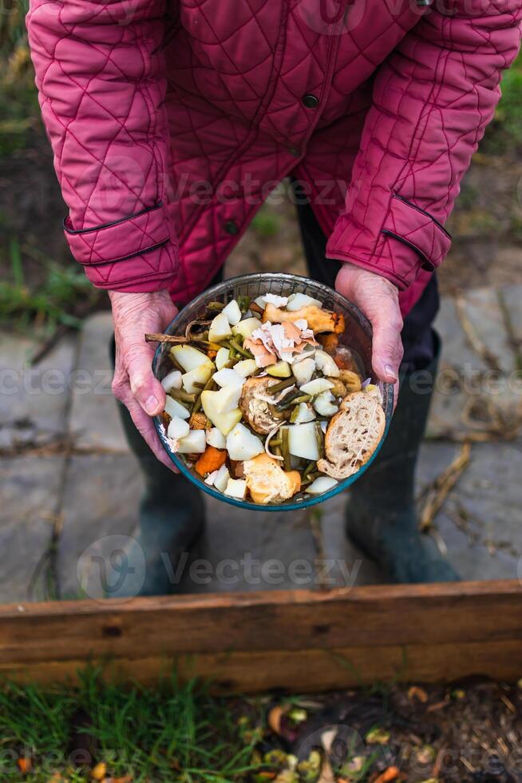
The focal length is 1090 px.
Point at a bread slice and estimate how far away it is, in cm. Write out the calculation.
Position in the image: (353, 434)
Edges: (332, 477), (375, 387)
Size in the image = sqrt((375 - 332)^2 + (477 - 387)^2) = 100 px
True size: about 9.4 cm
Distance from the camera = focal length * true size / size in the image = 1090 * 9.4 / 100 = 102.5 cm
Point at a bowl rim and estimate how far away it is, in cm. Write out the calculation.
Position in the image: (222, 494)
Edges: (253, 274), (279, 509)
Size in the image = sqrt((279 - 253)^2 + (509 - 274)^2) = 236 px
True size: about 22.3 cm
Distance from the camera = focal length * true size / size in the image = 1090 * 22.3 / 236 = 103.0 cm
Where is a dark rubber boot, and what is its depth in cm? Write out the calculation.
Position in the image: (159, 524)
Edges: (125, 407), (157, 594)
Size in the image = sqrt((157 - 125)^2 + (594 - 407)^2) = 190 px
True size: about 25.8 cm
Distance from the camera = focal length * true size / size in the image = 1090 * 25.8 / 190 = 148.0 cm
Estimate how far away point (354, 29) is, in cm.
101.2
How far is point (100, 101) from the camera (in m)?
1.02
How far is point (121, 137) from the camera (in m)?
1.04
